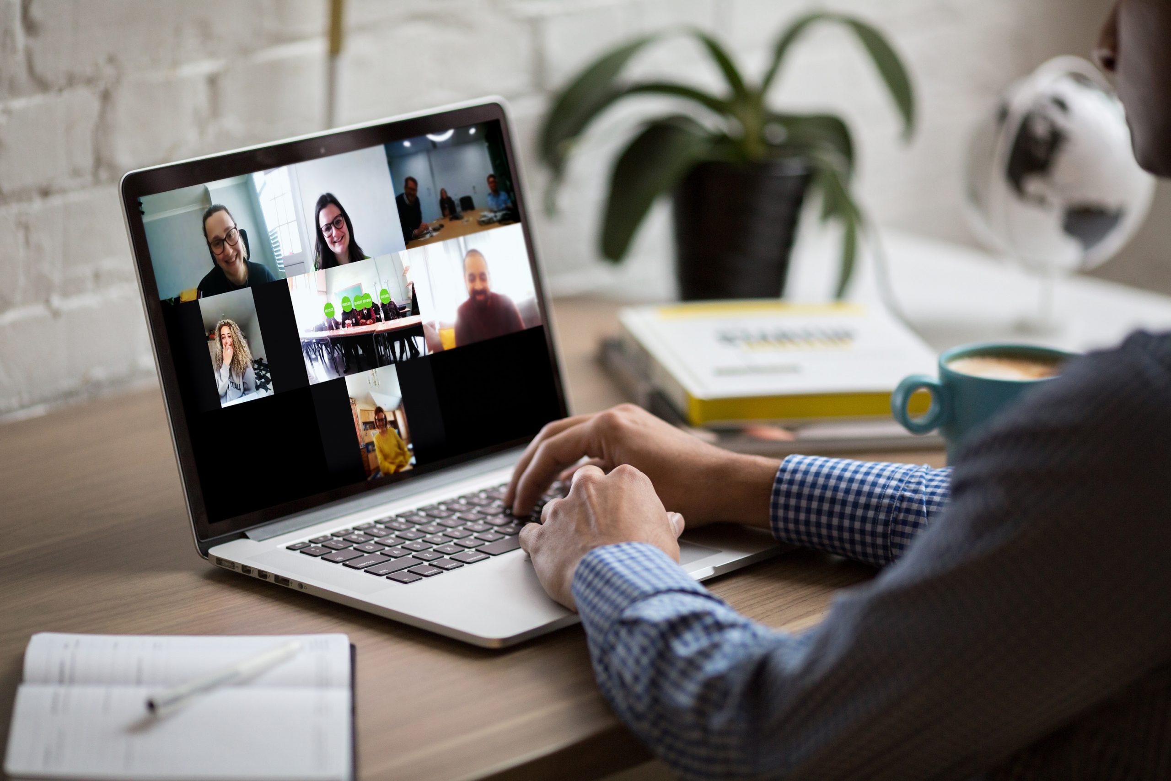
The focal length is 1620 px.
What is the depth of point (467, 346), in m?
1.098
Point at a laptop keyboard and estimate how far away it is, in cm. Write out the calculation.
Pixel: (427, 536)
Edges: (288, 548), (565, 492)
Size in the image = sqrt((565 - 288)^2 + (548 - 492)^2) = 283 px
Actual size ≈ 17.8 cm
Depth = focal length * actual size / size in the image = 1620 * 17.8 / 283 = 101.9 cm
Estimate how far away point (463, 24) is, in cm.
147.3
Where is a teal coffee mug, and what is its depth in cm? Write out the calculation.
Pixel: (974, 388)
Edges: (895, 418), (1071, 352)
Size in the image = sqrt((1071 - 895)^2 + (418 - 352)^2) = 188 px
Actual size ≈ 12.7 cm
Depth = focal length * actual size / size in the image = 1620 * 12.7 / 188 = 109.4 cm
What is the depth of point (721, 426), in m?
1.196
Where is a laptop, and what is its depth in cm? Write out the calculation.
Pixel: (360, 384)
Edges: (243, 150), (509, 642)
Size in the image = sqrt((509 - 243)^2 + (642 - 150)^2) = 559 px
Actual size ≈ 35.8 cm
Depth = focal length * actual size / size in the image = 1620 * 35.8 / 559 = 103.7 cm
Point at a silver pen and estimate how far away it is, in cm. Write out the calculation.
Pixel: (219, 678)
Edges: (147, 708), (300, 645)
Size in the image = sqrt((300 - 147)^2 + (708 - 645)^2) = 165 px
Actual size ≈ 8.7 cm
Depth = focal length * actual size / size in the image = 1620 * 8.7 / 165 = 85.4 cm
